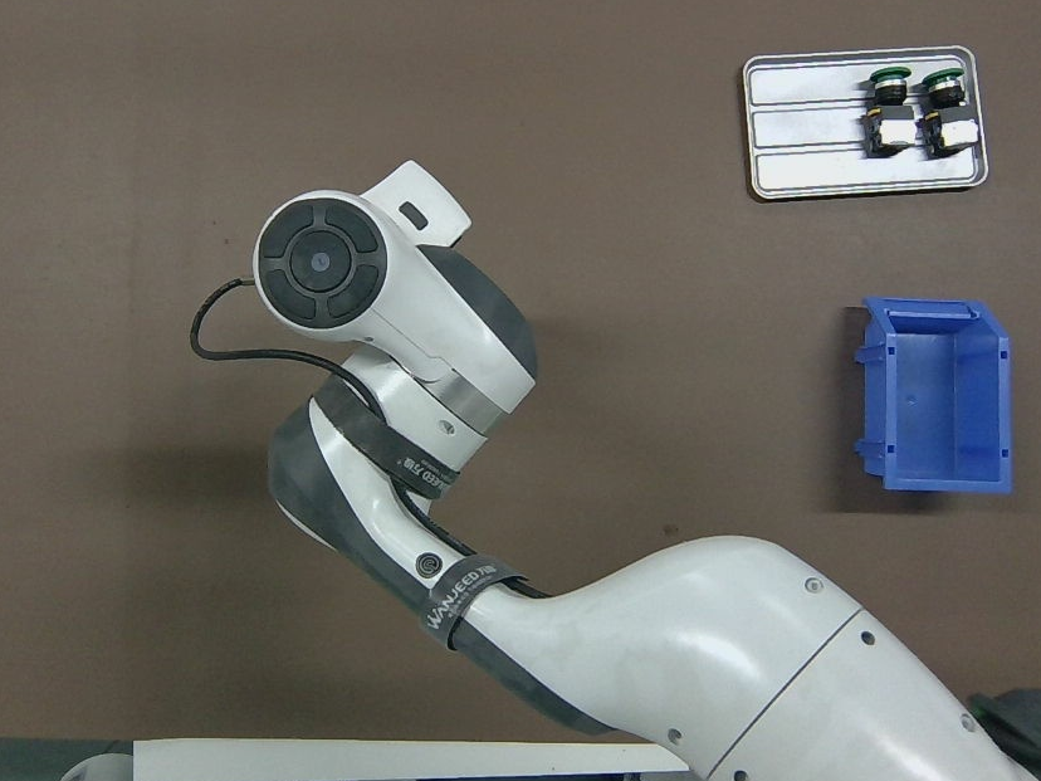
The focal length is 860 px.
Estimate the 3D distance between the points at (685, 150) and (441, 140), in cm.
24.8
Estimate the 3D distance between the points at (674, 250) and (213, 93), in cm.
49.4
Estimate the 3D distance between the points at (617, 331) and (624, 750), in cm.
40.0
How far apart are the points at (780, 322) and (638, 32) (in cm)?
32.9
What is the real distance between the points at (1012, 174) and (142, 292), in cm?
88.1
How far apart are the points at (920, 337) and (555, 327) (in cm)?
36.1
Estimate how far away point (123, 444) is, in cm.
83.8
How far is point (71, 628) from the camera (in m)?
0.815
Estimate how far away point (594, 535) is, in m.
0.840
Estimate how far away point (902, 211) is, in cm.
86.6
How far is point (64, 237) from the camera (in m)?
0.850
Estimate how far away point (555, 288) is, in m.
0.850
